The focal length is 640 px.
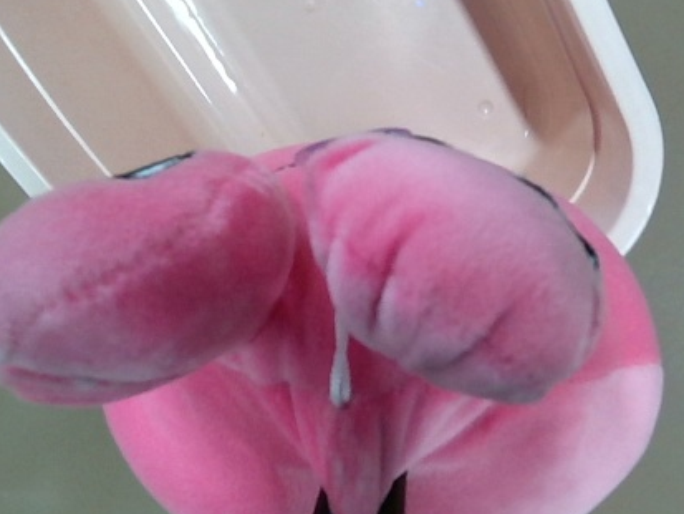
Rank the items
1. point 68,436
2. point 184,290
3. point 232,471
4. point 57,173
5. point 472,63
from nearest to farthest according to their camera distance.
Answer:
1. point 184,290
2. point 232,471
3. point 57,173
4. point 472,63
5. point 68,436

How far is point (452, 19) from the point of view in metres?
0.359

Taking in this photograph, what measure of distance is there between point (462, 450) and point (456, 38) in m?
0.275

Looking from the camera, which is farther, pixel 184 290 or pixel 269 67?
pixel 269 67

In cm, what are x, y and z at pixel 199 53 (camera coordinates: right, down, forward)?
(-8.2, -11.8, 38.8)

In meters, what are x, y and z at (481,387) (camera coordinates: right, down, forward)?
(0.028, 0.026, 0.127)

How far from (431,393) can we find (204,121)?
30.3 cm

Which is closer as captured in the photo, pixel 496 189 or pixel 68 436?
pixel 496 189

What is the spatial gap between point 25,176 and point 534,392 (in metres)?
0.250

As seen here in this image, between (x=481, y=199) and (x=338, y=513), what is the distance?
0.237ft

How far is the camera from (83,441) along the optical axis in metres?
0.525

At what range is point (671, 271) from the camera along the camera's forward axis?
40.5 cm

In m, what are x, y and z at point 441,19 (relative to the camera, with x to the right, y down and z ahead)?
(0.056, -0.134, 0.360)

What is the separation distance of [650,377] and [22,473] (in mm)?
529

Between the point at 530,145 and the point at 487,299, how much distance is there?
28.0cm

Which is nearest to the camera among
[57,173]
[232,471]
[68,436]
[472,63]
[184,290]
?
[184,290]

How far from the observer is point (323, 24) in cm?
37.2

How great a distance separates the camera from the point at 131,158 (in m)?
0.361

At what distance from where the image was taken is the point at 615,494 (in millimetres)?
484

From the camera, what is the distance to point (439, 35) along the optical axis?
363 millimetres

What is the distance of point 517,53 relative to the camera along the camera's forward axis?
1.175ft

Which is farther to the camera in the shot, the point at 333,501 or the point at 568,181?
the point at 568,181

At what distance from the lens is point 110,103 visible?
0.363 m
